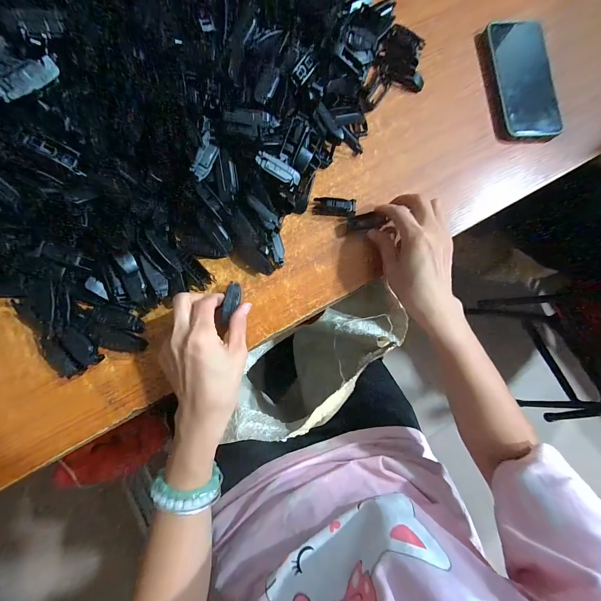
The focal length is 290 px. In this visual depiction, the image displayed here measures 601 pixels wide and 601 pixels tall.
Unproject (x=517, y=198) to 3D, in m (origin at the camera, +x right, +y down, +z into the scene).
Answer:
(0.272, -0.127, 0.361)

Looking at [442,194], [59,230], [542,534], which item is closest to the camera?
[542,534]

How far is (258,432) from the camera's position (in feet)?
1.065

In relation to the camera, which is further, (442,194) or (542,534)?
(442,194)

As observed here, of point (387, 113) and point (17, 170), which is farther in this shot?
point (387, 113)

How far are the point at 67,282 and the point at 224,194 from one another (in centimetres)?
17.5

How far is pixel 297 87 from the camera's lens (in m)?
0.316

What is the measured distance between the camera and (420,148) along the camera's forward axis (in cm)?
36.0

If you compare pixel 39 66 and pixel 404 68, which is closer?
pixel 39 66

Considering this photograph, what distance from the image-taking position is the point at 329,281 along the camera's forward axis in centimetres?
32.8

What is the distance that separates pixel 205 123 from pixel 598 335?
880mm

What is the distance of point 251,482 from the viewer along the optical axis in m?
0.388

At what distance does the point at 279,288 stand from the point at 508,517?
30.0 centimetres

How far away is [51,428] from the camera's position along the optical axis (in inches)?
11.10

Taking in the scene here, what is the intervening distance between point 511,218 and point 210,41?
2.819 ft

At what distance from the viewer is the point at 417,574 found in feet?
0.667

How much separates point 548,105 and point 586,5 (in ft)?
0.620

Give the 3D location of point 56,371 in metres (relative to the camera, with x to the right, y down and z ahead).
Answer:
(-0.244, 0.071, 0.288)

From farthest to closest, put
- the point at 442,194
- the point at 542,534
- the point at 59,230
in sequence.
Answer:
the point at 442,194 → the point at 59,230 → the point at 542,534

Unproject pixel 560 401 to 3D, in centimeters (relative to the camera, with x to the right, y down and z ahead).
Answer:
(66.9, 25.9, 74.1)

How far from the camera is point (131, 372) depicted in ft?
0.969

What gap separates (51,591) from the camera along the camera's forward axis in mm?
769

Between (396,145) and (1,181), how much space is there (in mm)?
406
